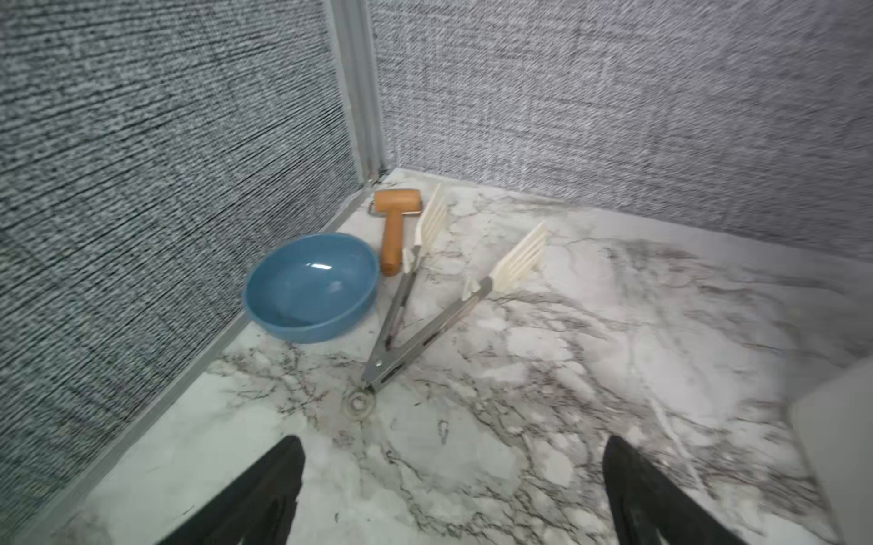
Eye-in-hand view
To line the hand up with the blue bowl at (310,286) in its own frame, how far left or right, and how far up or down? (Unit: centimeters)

13.4 centimeters to the left, 5.5 centimeters down

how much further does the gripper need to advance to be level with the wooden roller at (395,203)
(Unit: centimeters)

32.3 centimeters

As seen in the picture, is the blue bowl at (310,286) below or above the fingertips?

above

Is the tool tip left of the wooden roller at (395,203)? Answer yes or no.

no

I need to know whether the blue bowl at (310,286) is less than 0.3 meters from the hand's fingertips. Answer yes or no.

yes

